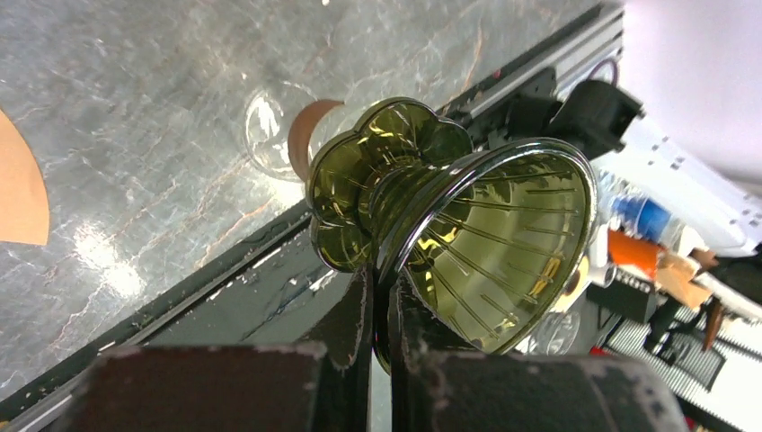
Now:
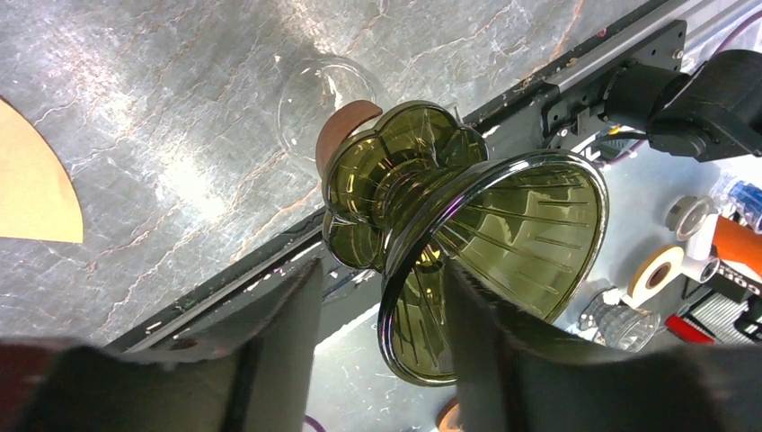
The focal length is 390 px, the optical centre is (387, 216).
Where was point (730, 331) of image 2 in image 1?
[641, 355]
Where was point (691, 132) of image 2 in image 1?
[571, 139]
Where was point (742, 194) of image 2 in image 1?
[621, 207]
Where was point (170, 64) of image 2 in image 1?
[150, 74]
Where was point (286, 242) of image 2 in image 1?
[246, 252]
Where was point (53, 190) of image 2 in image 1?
[23, 188]
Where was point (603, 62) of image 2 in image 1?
[501, 95]
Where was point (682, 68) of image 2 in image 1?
[558, 100]
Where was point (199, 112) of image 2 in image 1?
[173, 119]
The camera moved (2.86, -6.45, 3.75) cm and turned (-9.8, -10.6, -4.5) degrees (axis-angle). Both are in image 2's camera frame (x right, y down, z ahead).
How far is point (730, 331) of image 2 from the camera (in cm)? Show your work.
Match in image 1: (641, 355)
Lens distortion: small
Without the rotation = (641, 355) rotated by (9.8, 10.6, 4.5) degrees = (730, 322)
Parallax in y = 322 - 331 = -9 px, too small to triangulate
Depth ≈ 341.2 cm
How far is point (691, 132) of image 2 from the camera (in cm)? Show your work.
Match in image 1: (571, 139)
Lens distortion: small
Without the rotation = (571, 139) rotated by (9.8, 10.6, 4.5) degrees = (692, 73)
Parallax in y = 73 - 132 = -59 px
Pixels from centre = 73 - 216 = -143 px
Depth = (focal length × move down - pixels from centre × move ahead) / parallax = (390 × (-6.45) - (-143) × 3.75) / (-59) = (-2515.5 - (-536.25)) / (-59) = -1979.25 / (-59) = 33.5 cm
